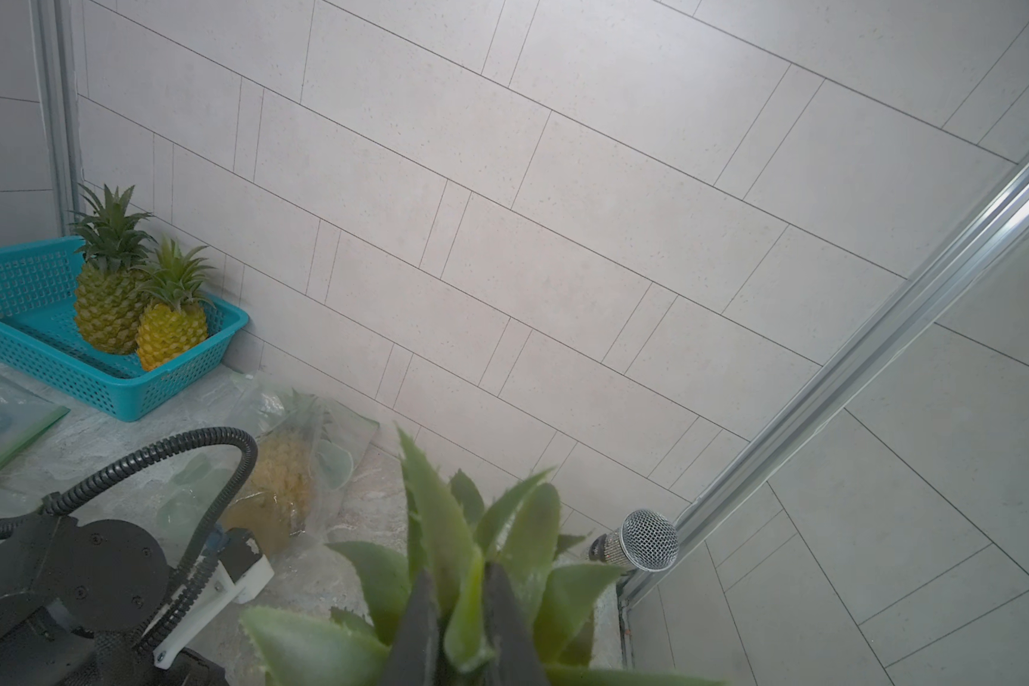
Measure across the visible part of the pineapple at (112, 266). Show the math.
Actual size ≈ 23.8 cm
Edge pixels: (112, 353), (113, 190)
Size in the image = sqrt((113 - 112)^2 + (353 - 190)^2) = 163 px
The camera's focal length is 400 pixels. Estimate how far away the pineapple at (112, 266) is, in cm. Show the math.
Depth = focal length * actual size / size in the image = 400 * 23.8 / 163 = 58.4 cm
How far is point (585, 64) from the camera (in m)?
0.459
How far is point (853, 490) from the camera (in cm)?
44.0
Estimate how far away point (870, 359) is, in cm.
48.2
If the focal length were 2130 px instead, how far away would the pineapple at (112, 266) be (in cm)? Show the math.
Depth = focal length * actual size / size in the image = 2130 * 23.8 / 163 = 311.0 cm
